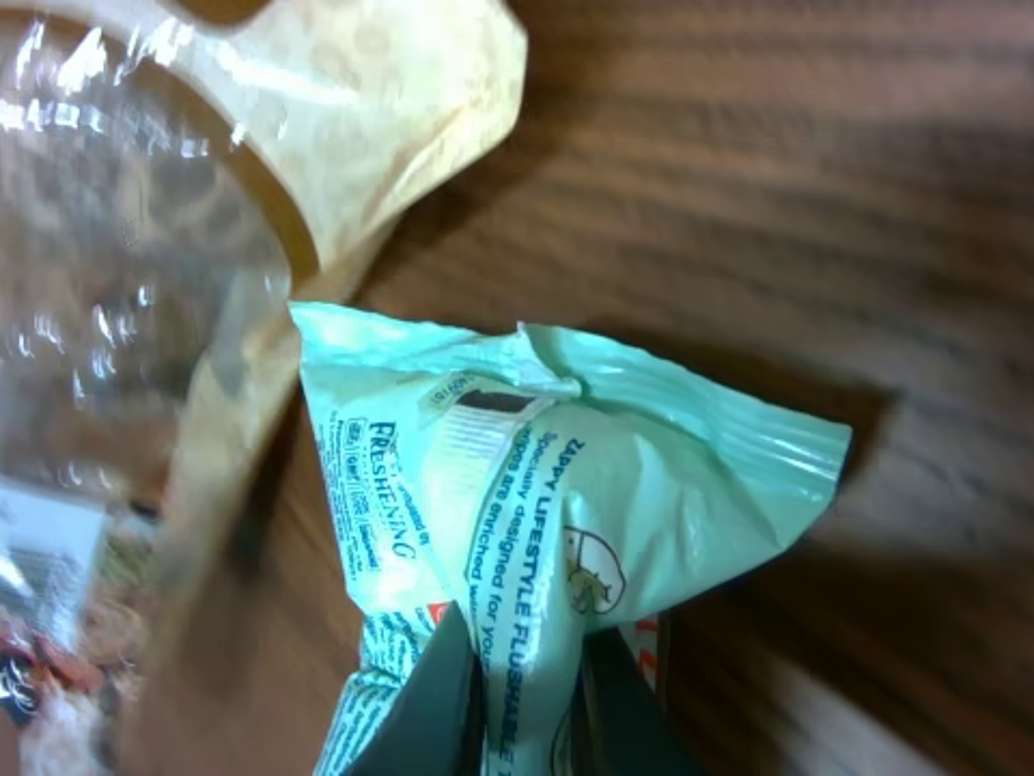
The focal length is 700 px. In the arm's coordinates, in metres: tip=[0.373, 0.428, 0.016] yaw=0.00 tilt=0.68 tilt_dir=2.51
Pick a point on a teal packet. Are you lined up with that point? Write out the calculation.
Teal packet: pixel (565, 483)
Spot straight below the gripper: (605, 592)
Error right in the image ≈ 0.012 m, after correcting for the viewing angle (in raw pixels, the point is left of the landing spot)
Error up in the image ≈ 0.024 m
Image right, in the arm's axes = (cos(yaw), sin(yaw)) = (cos(0.00), sin(0.00)) = (1.000, 0.000)
Image up, in the arm's axes = (-sin(yaw), cos(yaw)) = (0.000, 1.000)
Move = error right × image right + error up × image up = 0.012 × (1.000, 0.000) + 0.024 × (0.000, 1.000) = (0.012, 0.024) m
New position = tip + move = (0.373, 0.428) + (0.012, 0.024) = (0.385, 0.452) m
Length of the move = √(0.012² + 0.024²) = 0.027 m
Lined up (within 0.02 m)? 0.027 ≥ 0.02, so no
